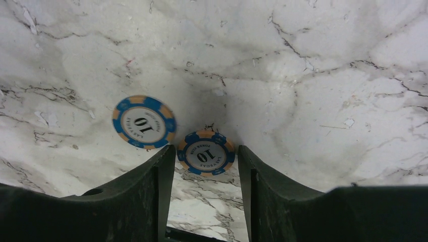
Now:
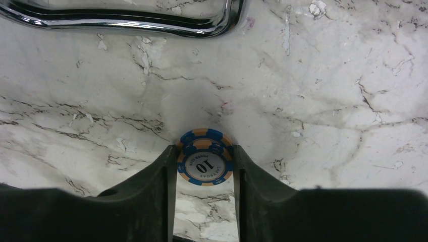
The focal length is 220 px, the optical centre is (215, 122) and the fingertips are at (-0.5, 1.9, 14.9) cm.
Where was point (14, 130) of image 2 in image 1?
out of view
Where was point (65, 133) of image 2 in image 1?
out of view
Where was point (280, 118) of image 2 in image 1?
[194, 74]
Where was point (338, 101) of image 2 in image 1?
[255, 46]
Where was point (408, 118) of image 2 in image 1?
[345, 62]
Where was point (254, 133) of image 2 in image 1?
[172, 95]
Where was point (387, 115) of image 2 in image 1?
[318, 61]
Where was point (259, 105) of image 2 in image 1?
[166, 60]
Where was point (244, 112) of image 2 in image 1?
[152, 70]
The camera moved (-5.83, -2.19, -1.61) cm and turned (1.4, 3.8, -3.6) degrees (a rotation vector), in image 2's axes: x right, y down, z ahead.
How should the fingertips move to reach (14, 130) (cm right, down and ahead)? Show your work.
Match in image 1: out of view, so can't triangulate
Estimated depth ~ 14.6 cm
Right of the camera ~ -13.5 cm
Down from the camera ~ 0.6 cm
From the fingertips = (right, down, depth) - fingertips = (-13.5, 0.6, 14.6) - (-0.5, 1.9, 14.9) = (-13.0, -1.3, -0.3) cm
Between the fingers? no
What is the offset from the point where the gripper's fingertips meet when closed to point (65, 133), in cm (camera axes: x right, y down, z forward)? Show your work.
Match in image 1: out of view, so can't triangulate
Estimated depth ~ 14.6 cm
Right of the camera ~ -10.1 cm
Down from the camera ~ 0.8 cm
From the fingertips = (right, down, depth) - fingertips = (-10.1, 0.8, 14.6) - (-0.5, 1.9, 14.9) = (-9.6, -1.1, -0.3) cm
Between the fingers? no
